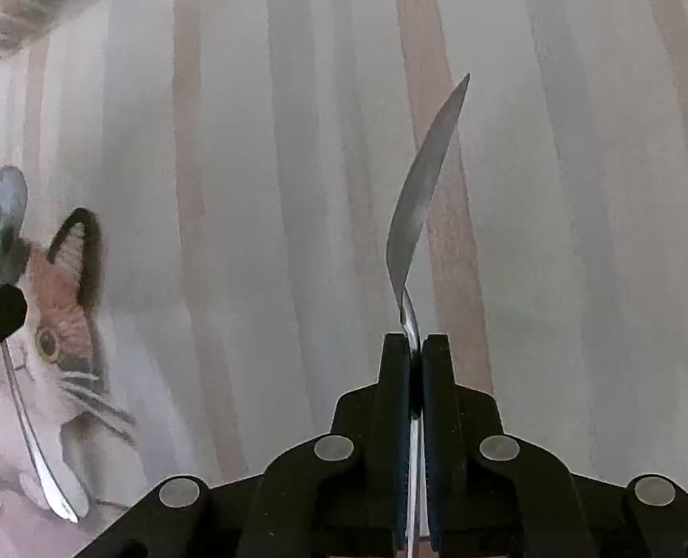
From the camera's viewpoint, the farther of the spot at (508, 161) and the spot at (190, 255) is the spot at (190, 255).
In the comparison between the spot at (177, 191) and the spot at (17, 342), the closer to the camera is the spot at (177, 191).
The spot at (616, 270) appears at a camera distance of 12.6 cm.
From the viewpoint of this photo, the spot at (59, 472) is 19.5 cm away.
